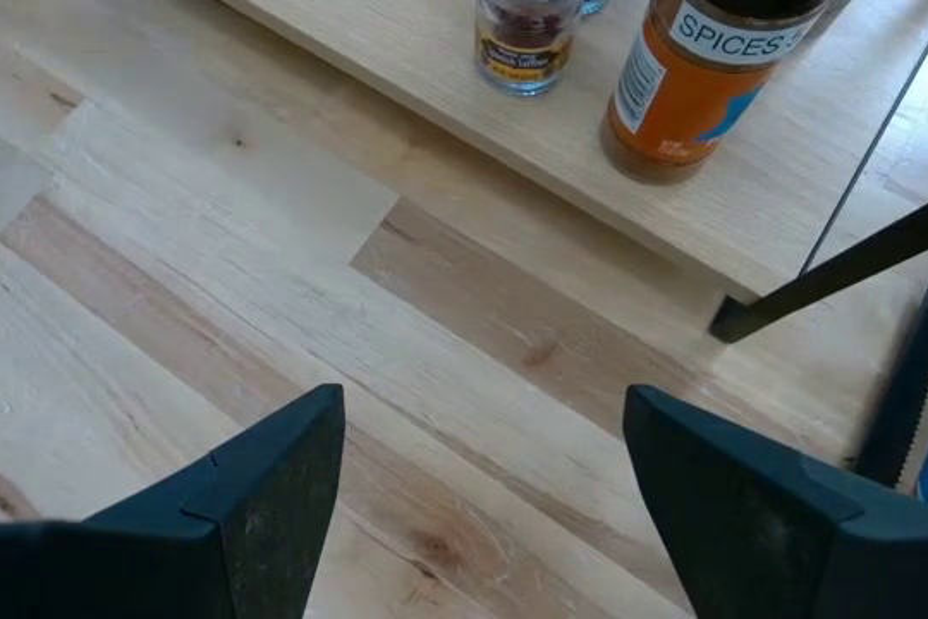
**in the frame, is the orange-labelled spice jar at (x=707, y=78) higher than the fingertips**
yes

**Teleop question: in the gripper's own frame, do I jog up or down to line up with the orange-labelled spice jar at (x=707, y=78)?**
up

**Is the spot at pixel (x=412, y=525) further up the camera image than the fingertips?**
no

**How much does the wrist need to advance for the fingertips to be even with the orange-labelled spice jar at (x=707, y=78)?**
0.082 metres

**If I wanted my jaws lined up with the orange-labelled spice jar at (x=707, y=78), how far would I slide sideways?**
0.070 metres to the right

